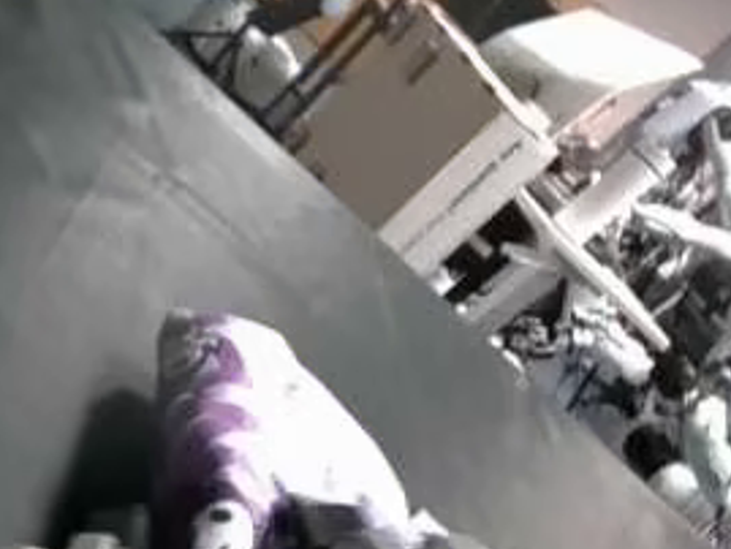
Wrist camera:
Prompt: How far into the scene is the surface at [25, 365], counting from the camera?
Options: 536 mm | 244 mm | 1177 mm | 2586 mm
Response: 244 mm

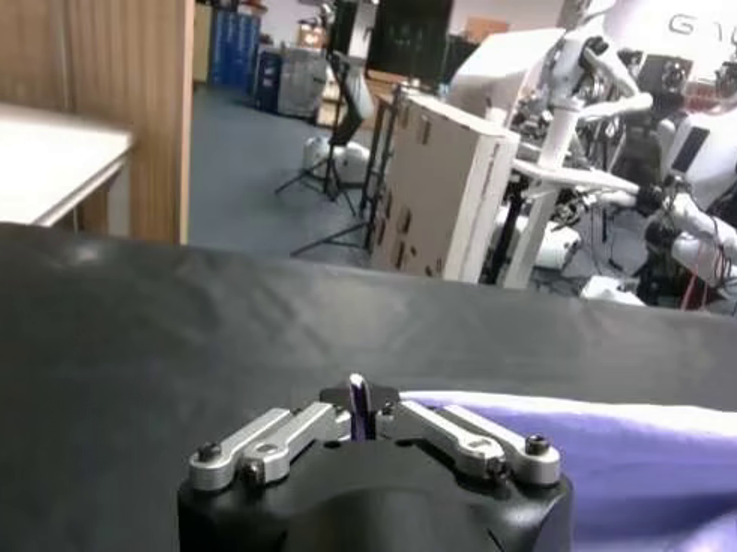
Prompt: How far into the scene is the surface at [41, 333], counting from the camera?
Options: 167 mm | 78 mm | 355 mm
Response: 355 mm

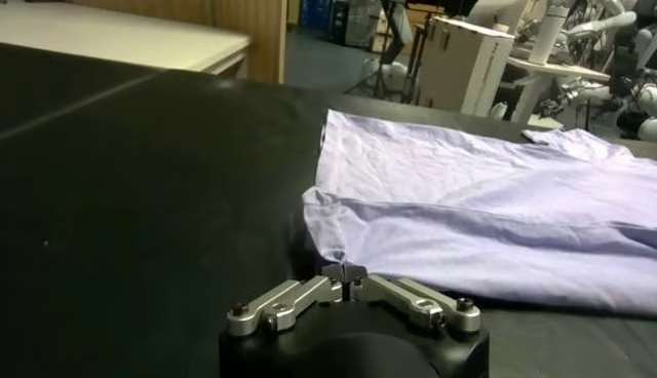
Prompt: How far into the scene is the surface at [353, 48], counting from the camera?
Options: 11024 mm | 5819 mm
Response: 5819 mm

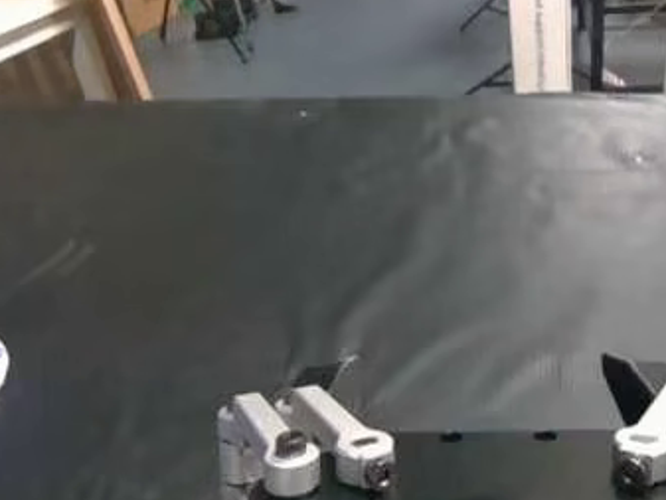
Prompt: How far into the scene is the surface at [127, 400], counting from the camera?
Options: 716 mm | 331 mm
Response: 331 mm

